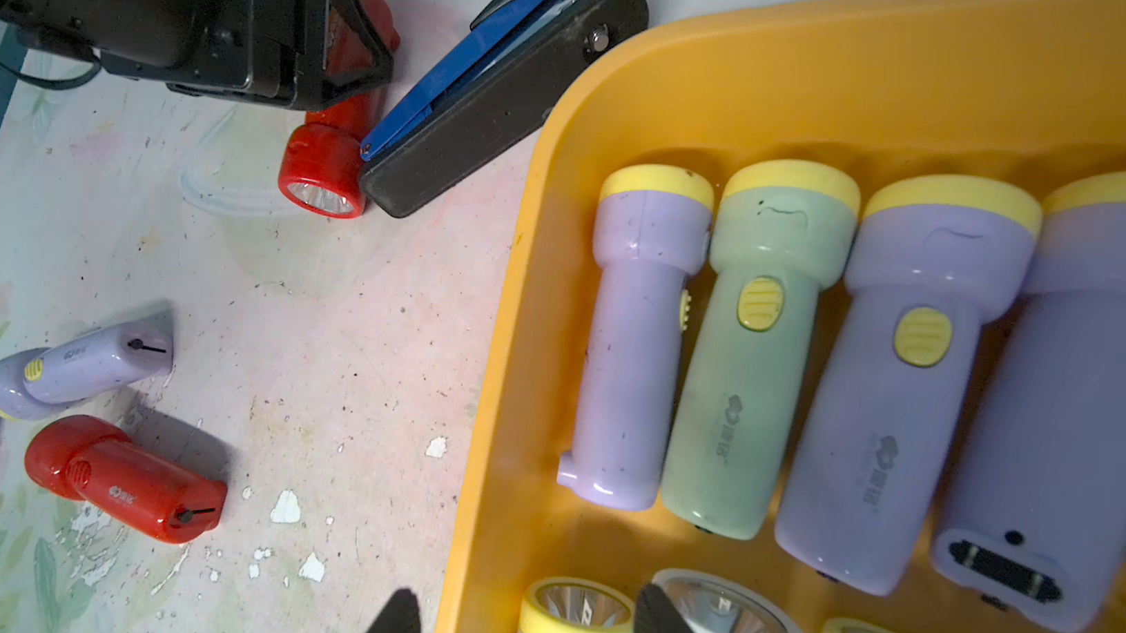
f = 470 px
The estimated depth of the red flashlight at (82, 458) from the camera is 0.277 m.
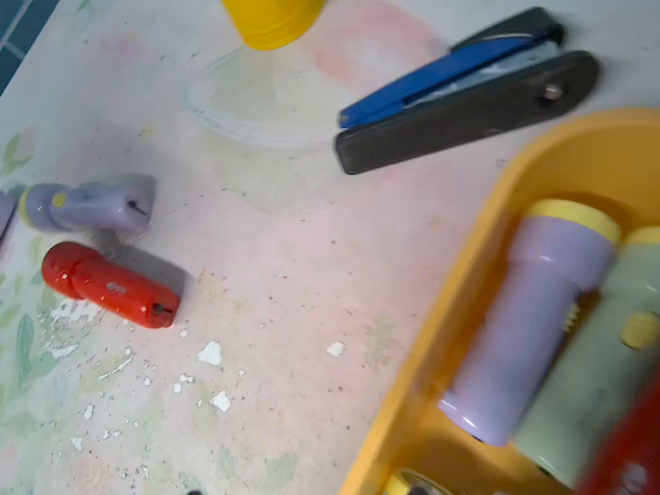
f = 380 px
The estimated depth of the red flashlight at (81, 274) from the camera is 0.317 m.
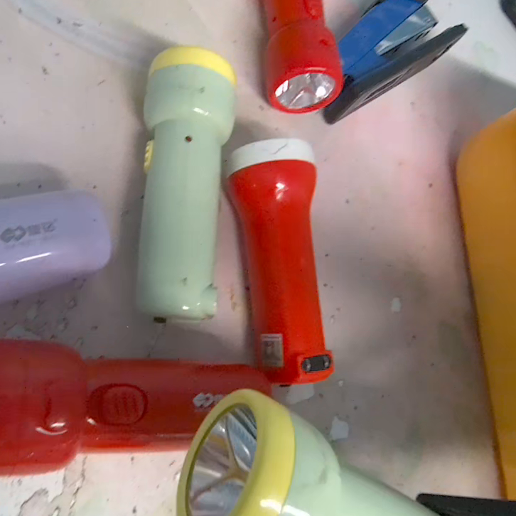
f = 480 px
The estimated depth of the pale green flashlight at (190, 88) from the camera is 0.225 m.
